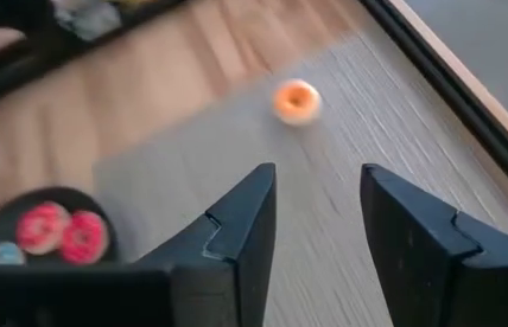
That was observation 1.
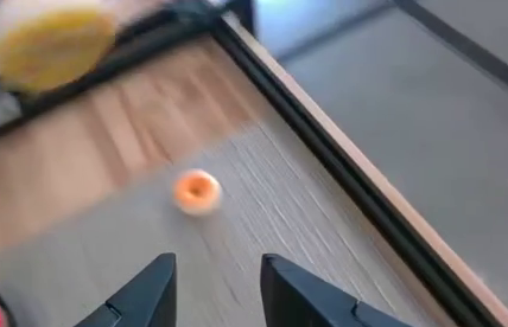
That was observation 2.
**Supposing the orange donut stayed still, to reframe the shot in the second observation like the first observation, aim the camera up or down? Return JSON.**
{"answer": "down"}

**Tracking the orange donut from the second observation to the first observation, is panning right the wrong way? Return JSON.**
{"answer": "no"}

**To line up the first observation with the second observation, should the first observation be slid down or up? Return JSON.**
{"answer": "down"}

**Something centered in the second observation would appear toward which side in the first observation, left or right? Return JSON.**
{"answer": "right"}

